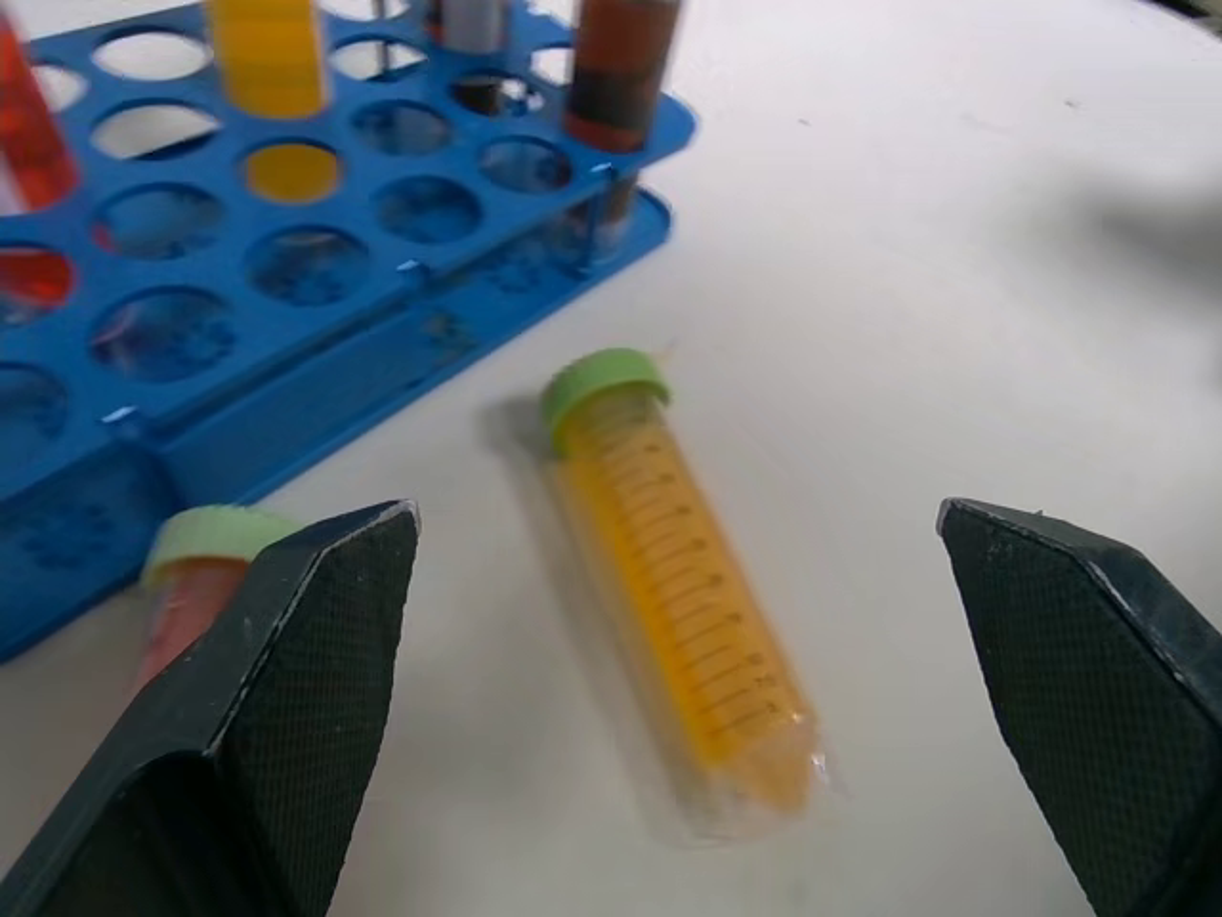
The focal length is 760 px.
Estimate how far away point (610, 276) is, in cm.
25.2
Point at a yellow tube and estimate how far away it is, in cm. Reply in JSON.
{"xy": [732, 705], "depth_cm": 15.8}
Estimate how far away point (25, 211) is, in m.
0.174
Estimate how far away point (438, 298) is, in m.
0.210
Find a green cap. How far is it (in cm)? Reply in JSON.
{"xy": [617, 367], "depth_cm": 19.9}
